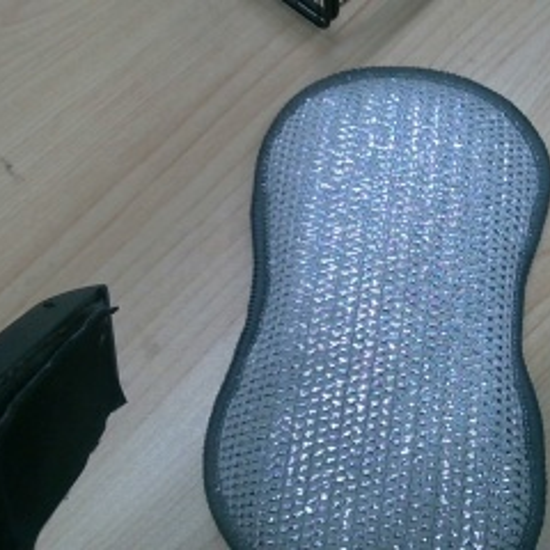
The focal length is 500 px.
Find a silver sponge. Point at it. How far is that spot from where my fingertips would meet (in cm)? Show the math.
Where the fingertips would meet: at (331, 308), depth ≈ 11.4 cm
Silver sponge: at (374, 445), depth ≈ 14.8 cm
Forward = object depth − fingertip depth = 14.8 − 11.4 = 3.4 cm
Right of the fingertips ≈ 1.6 cm
Down from the fingertips ≈ 4.3 cm
Distance = √(forward² + right² + down²) = √(3.4² + 1.6² + 4.3²) = 5.7 cm
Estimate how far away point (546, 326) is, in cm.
16.1
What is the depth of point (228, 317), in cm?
17.6
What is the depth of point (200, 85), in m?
0.20
